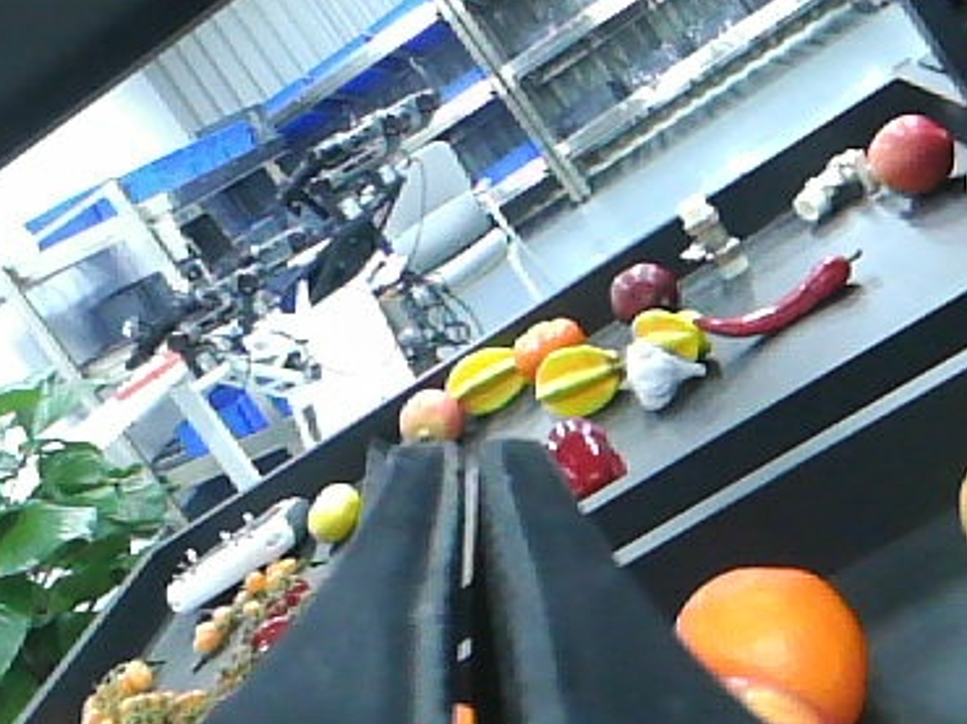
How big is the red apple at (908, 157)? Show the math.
True span ~ 7.7 cm
Edge pixels: (884, 183), (941, 125)
Span in pixels = sqrt((941 - 884)**2 + (183 - 125)**2) = 81 px
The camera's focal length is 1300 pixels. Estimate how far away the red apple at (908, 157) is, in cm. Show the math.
Distance from the camera = focal length * true span / span in pixels = 1300 * 7.7 / 81 = 123.6 cm
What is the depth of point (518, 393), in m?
1.579
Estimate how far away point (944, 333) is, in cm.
85.8
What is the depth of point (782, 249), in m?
1.437
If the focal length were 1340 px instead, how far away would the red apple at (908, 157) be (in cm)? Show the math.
Distance from the camera = focal length * true span / span in pixels = 1340 * 7.7 / 81 = 127.4 cm
